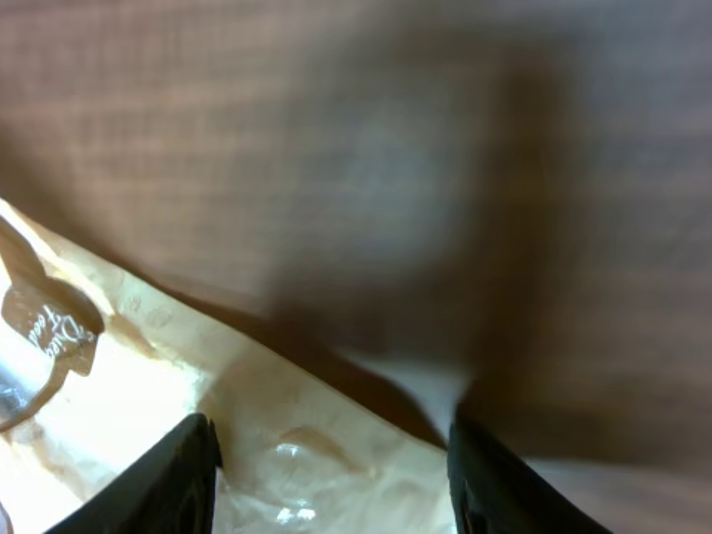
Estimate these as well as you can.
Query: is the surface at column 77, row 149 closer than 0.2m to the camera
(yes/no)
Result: yes
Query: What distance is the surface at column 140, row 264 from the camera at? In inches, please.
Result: Maybe 4.0in.
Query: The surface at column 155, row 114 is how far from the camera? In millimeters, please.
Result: Depth: 91mm.
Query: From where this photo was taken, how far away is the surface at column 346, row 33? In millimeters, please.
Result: That's 79mm.
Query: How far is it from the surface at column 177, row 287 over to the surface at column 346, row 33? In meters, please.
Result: The distance is about 0.061m.
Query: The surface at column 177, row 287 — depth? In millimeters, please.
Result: 102mm or so.
